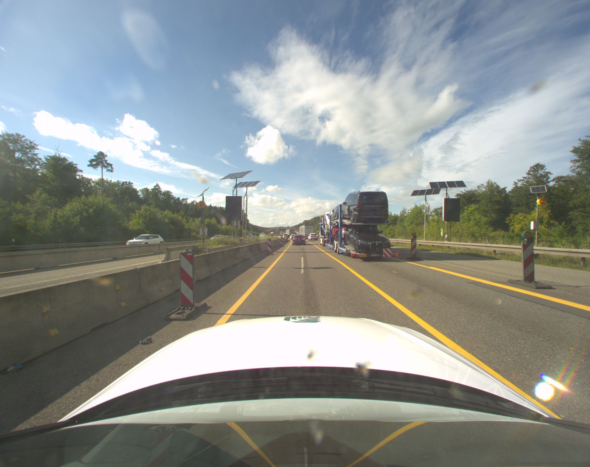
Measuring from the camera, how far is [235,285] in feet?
21.8

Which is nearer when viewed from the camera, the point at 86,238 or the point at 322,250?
the point at 322,250

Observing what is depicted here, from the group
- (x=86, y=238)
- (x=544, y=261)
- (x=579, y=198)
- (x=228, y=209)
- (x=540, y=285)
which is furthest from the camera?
(x=579, y=198)

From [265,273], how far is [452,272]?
273 inches

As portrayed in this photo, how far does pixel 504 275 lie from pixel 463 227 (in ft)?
98.1

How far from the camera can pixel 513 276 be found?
724cm

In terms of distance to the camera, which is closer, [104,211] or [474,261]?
[474,261]

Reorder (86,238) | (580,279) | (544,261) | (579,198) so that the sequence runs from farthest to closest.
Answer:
(579,198) > (86,238) > (544,261) > (580,279)

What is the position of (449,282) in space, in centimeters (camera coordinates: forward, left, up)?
(663, -452, -148)

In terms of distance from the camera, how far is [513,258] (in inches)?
444

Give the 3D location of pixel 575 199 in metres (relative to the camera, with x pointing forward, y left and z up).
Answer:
(50.15, -62.75, 7.27)

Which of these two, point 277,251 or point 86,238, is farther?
point 86,238

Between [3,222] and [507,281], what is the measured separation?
35573 millimetres

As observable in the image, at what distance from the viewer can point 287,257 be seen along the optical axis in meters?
14.2

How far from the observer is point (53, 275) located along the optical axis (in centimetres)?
812

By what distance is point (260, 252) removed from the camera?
17755mm

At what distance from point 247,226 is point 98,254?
1212 centimetres

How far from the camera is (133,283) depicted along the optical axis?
462 centimetres

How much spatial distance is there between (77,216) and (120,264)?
25.8m

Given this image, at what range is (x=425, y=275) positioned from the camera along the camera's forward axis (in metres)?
7.73

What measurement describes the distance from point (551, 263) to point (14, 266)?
22.6 m

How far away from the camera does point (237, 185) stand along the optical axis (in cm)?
1962

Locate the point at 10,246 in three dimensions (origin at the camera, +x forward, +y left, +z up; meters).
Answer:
(17.54, 22.93, -1.14)
